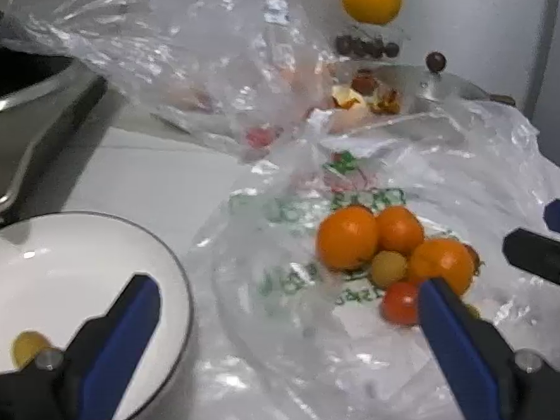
1. A hand reaching in from which edge of the photo is more likely to knock the white plate at (50,272), right or left?
left
2. Pulling the white plate at (50,272) toward the side edge of the photo it's farthest from: left or right?
right
3. If only the right half of the picture were blacked out, would the red tomato at (401,295) be mostly blacked out too?
yes
